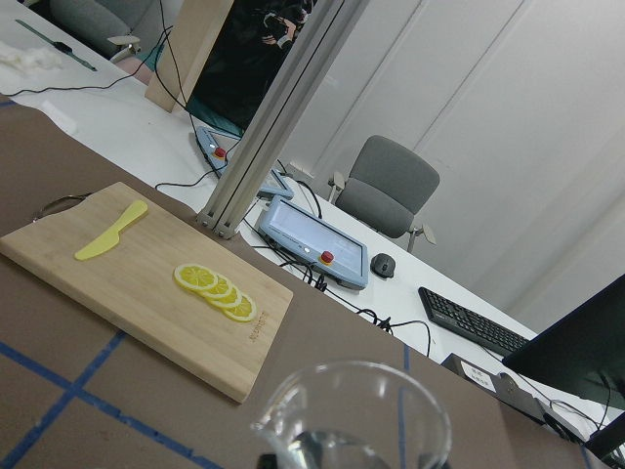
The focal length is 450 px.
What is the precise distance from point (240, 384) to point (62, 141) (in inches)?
20.27

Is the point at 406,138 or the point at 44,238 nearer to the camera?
the point at 44,238

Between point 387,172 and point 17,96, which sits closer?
point 17,96

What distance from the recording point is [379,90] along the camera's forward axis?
2.489 m

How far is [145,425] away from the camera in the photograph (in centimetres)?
44.3

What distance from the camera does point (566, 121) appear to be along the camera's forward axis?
241.9 centimetres

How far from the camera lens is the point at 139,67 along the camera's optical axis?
152.0 cm

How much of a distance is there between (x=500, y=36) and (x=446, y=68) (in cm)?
29.4

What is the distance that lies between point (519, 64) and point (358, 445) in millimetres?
2541

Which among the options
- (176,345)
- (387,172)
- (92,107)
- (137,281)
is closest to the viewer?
(176,345)

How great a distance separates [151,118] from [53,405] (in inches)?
38.91

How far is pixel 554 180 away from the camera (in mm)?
2552

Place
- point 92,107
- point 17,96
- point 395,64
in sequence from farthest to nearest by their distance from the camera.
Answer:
point 395,64
point 92,107
point 17,96

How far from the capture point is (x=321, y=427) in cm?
24.4

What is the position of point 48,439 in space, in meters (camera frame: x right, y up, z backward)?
(-0.228, -0.177, -0.387)

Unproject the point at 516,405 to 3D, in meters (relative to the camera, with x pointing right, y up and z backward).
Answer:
(0.420, -0.359, -0.935)

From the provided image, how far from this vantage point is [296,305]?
73.7 centimetres

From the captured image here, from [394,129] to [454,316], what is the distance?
60.86 inches

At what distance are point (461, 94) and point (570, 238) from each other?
0.961m

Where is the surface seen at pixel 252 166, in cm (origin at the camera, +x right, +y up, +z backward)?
(-9.6, 10.4, -70.8)

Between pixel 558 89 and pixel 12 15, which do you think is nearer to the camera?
pixel 12 15

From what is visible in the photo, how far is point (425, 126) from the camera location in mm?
2533

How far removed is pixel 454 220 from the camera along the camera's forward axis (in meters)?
2.733
